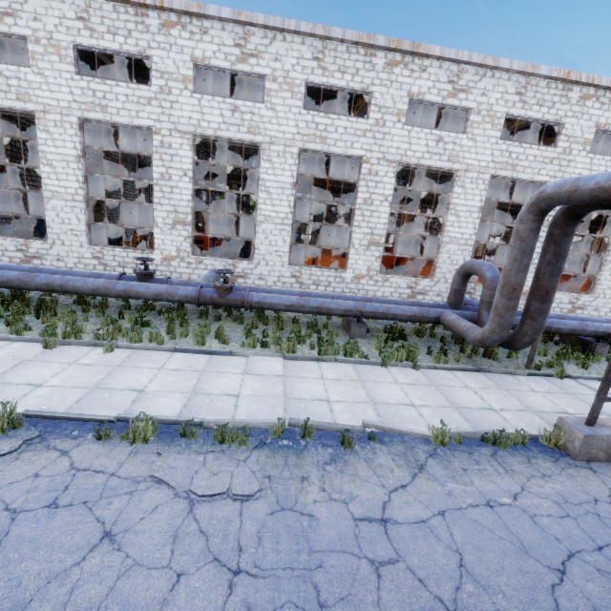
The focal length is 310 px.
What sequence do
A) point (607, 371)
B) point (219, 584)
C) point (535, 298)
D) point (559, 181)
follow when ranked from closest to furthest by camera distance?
point (219, 584) < point (607, 371) < point (559, 181) < point (535, 298)

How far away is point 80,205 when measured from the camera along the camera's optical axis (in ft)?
43.4

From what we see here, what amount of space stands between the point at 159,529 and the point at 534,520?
5128 millimetres

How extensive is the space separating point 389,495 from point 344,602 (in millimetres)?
1625

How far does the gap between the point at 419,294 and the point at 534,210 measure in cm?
824

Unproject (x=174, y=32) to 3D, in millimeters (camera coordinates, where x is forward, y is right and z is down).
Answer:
(11883, -5106, -10602)

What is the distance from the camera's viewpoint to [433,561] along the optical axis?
3691mm

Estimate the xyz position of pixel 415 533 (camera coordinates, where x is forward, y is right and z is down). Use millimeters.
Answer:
(4023, 1452, 2999)

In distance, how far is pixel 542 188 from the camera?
7.20 meters

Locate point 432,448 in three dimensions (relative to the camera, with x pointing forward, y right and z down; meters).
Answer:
(5.70, 2.38, 2.66)

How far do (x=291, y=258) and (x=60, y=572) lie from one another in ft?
50.3

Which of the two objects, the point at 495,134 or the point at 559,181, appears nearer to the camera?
the point at 559,181

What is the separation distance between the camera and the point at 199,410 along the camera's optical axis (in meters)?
6.04

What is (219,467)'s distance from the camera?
471 cm

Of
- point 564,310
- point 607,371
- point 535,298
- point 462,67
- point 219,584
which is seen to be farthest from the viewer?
point 564,310

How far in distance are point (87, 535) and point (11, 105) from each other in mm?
16345

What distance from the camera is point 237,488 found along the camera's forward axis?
14.2 feet

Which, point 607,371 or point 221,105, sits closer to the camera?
point 607,371

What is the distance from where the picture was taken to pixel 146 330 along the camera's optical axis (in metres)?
9.61

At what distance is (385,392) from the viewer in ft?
24.6

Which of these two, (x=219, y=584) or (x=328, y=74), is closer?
(x=219, y=584)

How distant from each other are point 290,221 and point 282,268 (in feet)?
7.23

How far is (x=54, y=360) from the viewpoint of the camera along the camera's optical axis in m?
7.27
